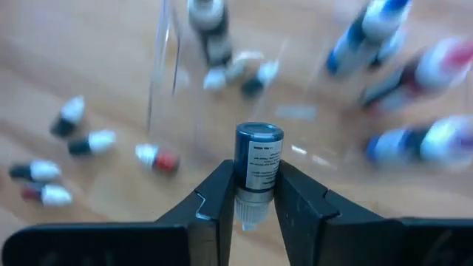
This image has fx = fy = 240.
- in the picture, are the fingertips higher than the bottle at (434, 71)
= no
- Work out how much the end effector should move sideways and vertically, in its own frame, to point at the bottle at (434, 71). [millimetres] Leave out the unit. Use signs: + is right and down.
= [136, -36]
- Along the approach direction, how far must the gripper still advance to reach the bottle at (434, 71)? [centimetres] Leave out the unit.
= 8.5
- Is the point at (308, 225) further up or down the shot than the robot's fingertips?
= down
